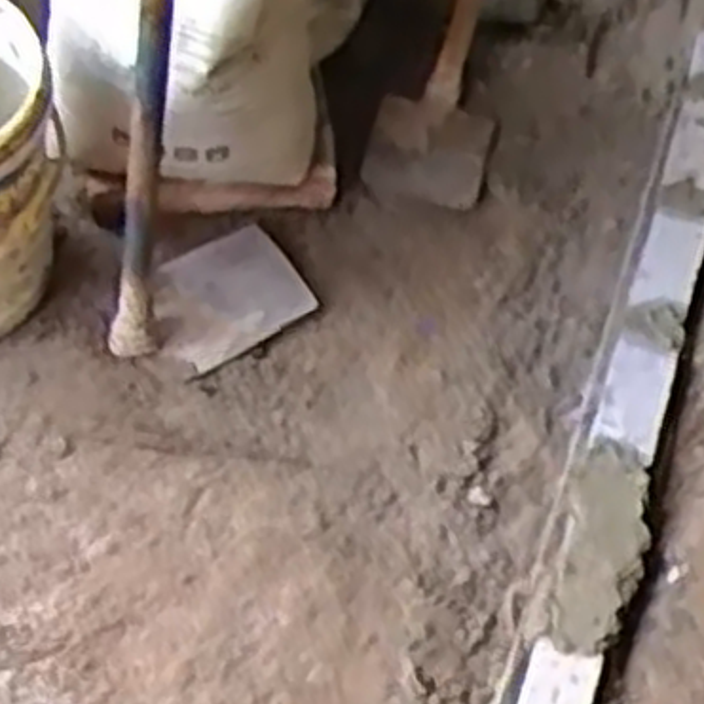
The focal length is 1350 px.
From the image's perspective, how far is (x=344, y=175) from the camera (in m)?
1.892

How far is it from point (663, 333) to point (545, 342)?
0.485ft

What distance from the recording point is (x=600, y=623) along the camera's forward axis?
1.521 meters

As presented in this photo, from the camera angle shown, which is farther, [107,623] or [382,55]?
[382,55]

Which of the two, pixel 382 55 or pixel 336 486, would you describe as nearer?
pixel 336 486

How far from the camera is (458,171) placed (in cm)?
193.1

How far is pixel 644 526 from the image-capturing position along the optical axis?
1567mm

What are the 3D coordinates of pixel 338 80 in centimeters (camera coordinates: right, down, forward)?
(-2.0, -38.9, 194.6)

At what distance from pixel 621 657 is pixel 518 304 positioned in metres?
0.512

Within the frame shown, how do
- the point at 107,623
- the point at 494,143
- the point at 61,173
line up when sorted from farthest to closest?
the point at 494,143 > the point at 61,173 > the point at 107,623

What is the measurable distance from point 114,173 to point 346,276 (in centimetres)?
34.4

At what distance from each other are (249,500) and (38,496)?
0.254m

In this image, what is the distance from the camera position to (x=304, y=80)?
5.263ft

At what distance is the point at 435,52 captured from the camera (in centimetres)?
200.1

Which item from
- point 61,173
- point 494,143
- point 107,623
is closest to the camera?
point 107,623

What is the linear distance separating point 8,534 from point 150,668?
24.5 cm

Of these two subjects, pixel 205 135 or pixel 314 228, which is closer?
pixel 205 135

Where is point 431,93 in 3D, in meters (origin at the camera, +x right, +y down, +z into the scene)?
(0.114, -0.376, 1.986)

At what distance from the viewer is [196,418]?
1.673 m

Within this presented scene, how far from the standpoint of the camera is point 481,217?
1894 millimetres

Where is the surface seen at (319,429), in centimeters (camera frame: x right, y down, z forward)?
(-4.1, 9.7, 168.1)

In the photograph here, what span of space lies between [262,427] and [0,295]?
0.366 metres

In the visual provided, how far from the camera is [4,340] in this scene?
5.605ft
